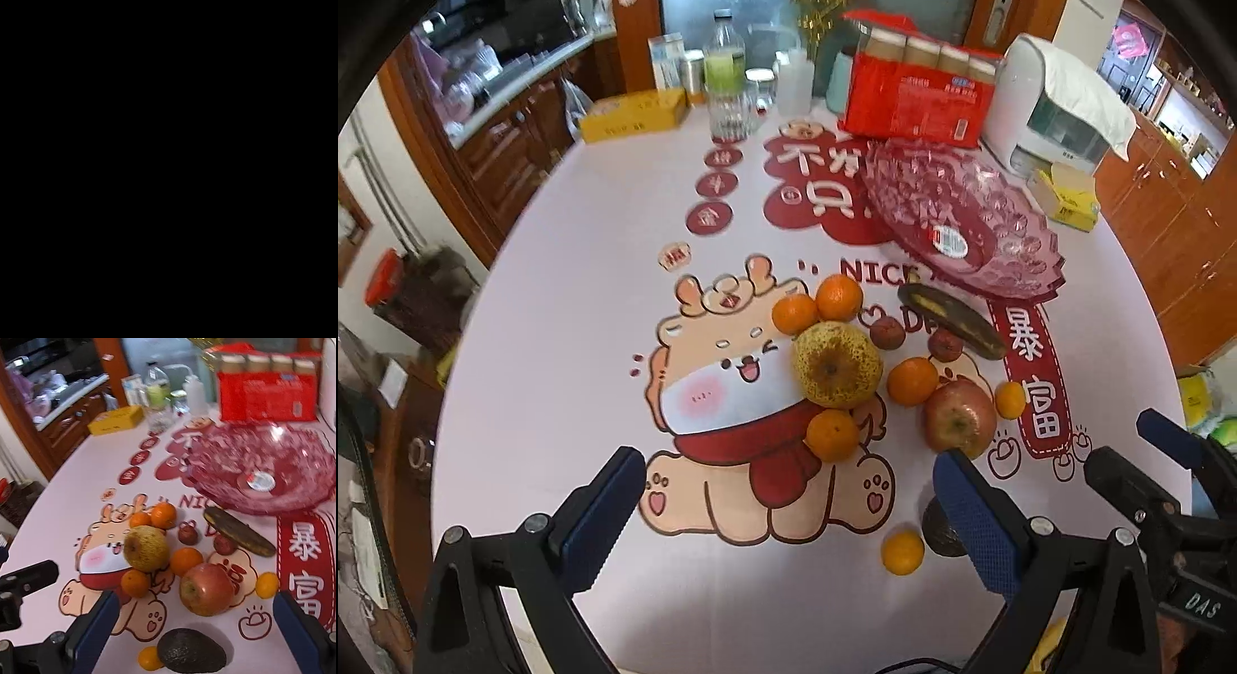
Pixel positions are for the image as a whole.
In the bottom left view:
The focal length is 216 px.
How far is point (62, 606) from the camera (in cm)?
30.8
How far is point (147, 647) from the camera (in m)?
0.240
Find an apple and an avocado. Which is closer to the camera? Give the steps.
Apple: pixel (206, 589), depth ~ 24.0 cm
Avocado: pixel (192, 650), depth ~ 20.8 cm
Depths: 20.8 < 24.0
Answer: avocado
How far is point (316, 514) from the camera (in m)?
0.335
